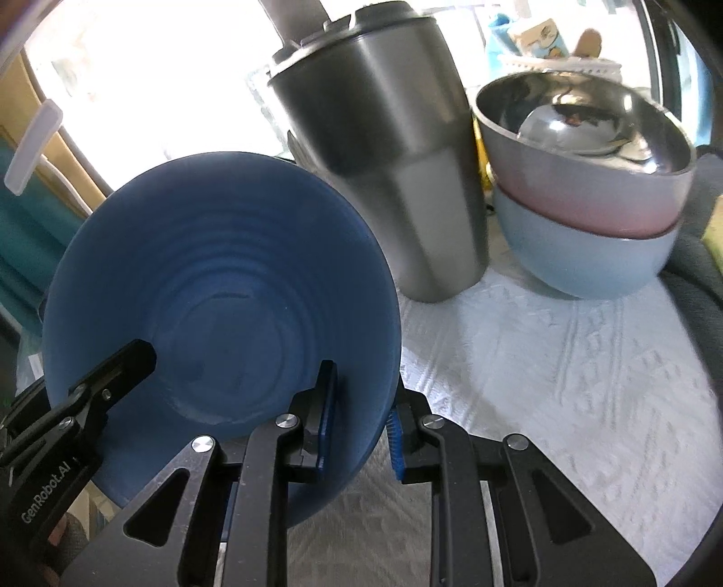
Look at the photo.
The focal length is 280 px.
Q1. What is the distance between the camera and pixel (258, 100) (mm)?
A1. I'd say 1357 mm.

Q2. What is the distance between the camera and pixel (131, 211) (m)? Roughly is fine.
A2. I'd say 0.11 m.

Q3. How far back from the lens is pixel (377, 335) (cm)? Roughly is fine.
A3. Estimated at 10 cm.

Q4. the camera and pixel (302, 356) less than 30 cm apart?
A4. yep

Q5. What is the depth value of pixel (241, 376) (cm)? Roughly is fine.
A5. That's 15 cm.

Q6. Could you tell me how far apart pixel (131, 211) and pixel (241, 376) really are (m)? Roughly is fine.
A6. My estimate is 0.12 m.

